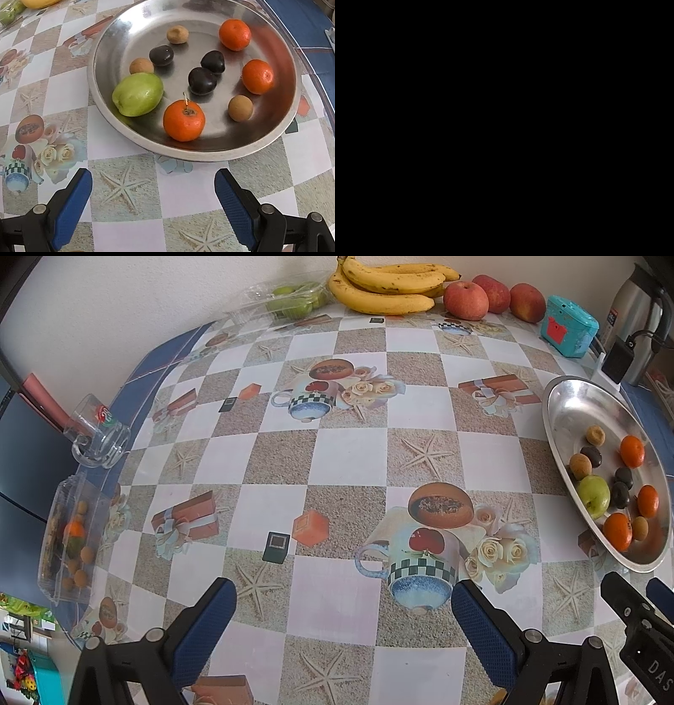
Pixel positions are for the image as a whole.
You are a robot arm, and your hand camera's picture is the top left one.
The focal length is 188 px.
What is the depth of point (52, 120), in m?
0.203
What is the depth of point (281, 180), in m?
0.144
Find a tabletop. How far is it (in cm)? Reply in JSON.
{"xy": [128, 229], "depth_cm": 14.7}
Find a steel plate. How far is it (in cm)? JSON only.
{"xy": [119, 26], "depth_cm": 21.5}
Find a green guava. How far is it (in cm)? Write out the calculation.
Location: (138, 93)
Endpoints: (115, 106), (162, 81)
Span in pixels = √((162 - 115)² + (106 - 81)²) = 53 px
Actual span ≈ 4.8 cm
Depth = focal length × actual span / span in pixels = 188 × 4.8 / 53 = 17.0 cm
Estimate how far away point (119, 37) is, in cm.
21.8
